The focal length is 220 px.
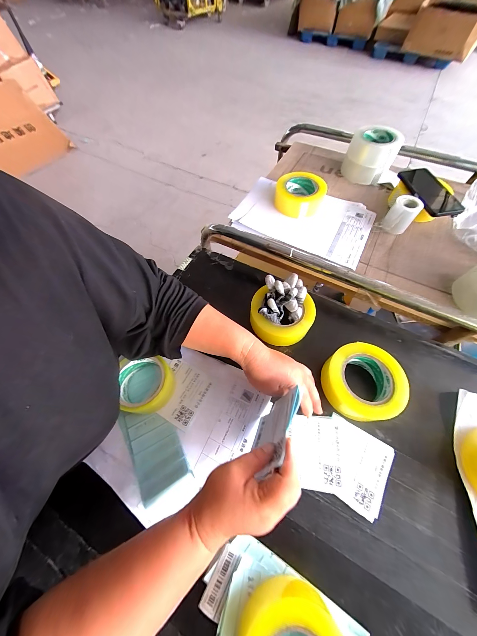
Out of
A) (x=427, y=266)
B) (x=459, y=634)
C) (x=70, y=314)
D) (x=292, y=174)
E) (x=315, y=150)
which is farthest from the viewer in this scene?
(x=315, y=150)

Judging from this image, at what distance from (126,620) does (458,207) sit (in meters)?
0.842

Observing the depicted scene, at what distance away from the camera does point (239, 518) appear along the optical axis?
0.215 m

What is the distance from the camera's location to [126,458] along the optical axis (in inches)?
14.08

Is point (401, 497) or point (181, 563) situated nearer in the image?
point (181, 563)

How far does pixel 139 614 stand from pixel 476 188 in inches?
36.10

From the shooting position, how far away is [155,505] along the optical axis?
12.95 inches

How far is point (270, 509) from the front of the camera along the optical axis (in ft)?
0.717

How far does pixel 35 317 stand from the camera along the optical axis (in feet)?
0.572

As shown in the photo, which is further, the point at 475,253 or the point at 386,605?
the point at 475,253

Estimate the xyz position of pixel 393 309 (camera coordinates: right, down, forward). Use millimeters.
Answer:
(339, -18, 483)

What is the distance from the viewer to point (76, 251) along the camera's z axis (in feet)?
0.658

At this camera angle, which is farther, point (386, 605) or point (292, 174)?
point (292, 174)

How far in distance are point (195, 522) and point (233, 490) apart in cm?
5.0

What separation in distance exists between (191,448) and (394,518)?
1.040 ft

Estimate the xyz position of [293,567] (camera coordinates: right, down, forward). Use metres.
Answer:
(0.075, 0.339, 0.299)

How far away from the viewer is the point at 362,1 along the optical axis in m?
1.253

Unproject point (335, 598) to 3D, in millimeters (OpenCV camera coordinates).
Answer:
(125, 362, 284)

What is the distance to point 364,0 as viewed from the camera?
1.281 meters

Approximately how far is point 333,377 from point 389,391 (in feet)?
0.318

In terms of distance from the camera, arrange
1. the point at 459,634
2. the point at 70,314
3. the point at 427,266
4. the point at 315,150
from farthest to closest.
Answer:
the point at 315,150, the point at 427,266, the point at 459,634, the point at 70,314

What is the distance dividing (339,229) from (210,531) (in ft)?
2.007

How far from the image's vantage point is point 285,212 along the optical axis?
570 millimetres
